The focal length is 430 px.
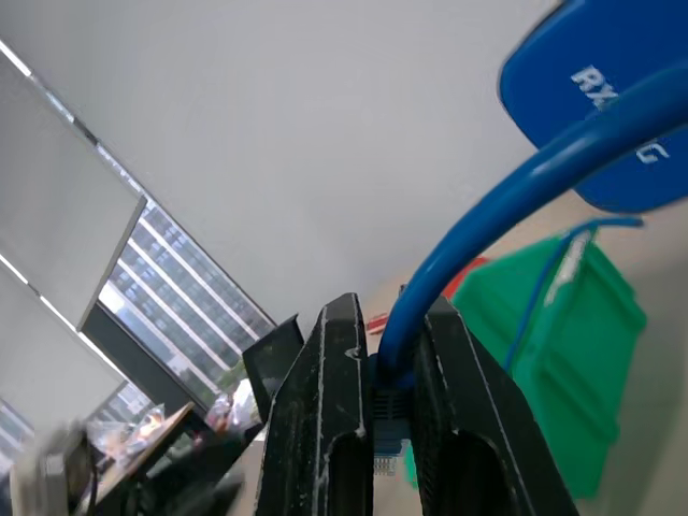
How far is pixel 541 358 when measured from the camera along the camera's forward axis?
0.22 metres

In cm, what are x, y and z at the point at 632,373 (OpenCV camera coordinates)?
(18.4, 7.1, 26.2)

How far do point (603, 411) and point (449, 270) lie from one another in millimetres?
230

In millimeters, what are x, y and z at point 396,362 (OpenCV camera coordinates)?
(10, 18, 74)

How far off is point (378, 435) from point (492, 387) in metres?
0.03

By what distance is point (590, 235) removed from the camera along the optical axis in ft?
0.91

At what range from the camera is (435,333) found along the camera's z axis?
0.07m

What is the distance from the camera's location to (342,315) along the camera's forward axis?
0.08 meters

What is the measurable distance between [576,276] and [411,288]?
228 mm

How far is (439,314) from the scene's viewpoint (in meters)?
0.08

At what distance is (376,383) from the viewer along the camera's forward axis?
0.08 metres

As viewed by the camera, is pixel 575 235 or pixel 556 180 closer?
pixel 556 180

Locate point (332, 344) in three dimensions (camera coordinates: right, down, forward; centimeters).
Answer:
(-0.1, 1.4, 7.1)

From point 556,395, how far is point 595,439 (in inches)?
1.55

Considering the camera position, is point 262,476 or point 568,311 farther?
point 568,311

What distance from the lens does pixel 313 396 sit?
0.06m

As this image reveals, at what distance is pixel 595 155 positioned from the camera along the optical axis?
5.4cm

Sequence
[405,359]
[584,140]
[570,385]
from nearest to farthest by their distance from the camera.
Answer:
[584,140] → [405,359] → [570,385]

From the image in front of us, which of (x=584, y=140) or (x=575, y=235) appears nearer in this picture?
(x=584, y=140)

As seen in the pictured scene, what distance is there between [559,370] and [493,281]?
13.4cm

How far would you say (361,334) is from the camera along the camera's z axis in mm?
74

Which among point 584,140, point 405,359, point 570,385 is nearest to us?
point 584,140
